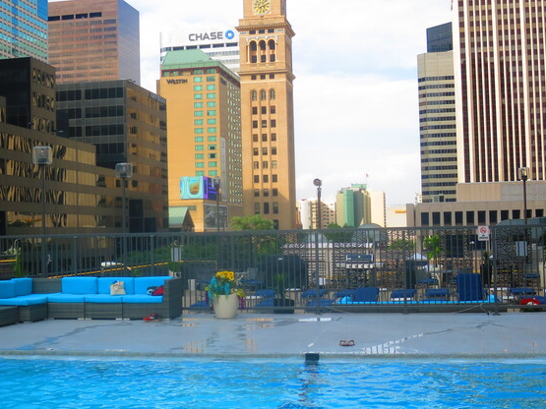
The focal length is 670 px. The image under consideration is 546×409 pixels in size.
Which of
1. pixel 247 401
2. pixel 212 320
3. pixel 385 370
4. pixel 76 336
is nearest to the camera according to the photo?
pixel 247 401

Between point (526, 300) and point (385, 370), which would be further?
point (526, 300)

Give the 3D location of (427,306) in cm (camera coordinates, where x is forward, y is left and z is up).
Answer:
(1891, -427, -282)

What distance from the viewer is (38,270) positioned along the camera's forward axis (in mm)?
22115

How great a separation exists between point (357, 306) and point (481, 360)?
6994 millimetres

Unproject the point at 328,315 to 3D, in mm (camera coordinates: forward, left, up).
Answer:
(18728, -1518, -3068)

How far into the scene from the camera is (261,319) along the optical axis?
18.1m

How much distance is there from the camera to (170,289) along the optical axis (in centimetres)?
1819

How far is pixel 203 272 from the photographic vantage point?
802 inches

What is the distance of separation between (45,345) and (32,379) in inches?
109

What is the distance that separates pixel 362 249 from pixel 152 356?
25.1 ft

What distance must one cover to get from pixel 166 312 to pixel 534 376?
9.92 metres

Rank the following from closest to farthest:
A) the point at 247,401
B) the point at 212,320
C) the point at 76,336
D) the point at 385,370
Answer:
the point at 247,401, the point at 385,370, the point at 76,336, the point at 212,320

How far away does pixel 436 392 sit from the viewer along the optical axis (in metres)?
10.0

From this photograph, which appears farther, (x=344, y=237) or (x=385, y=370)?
(x=344, y=237)

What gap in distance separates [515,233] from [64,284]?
1301 cm

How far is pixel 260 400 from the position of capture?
9619mm

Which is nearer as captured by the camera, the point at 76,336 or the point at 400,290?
the point at 76,336

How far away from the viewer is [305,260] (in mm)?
18819

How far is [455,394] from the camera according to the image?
991 cm

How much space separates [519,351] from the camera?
12.5 meters

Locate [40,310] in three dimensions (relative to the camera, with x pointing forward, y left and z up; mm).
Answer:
(18270, 6433, -2934)

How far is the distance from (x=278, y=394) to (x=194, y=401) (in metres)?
1.26
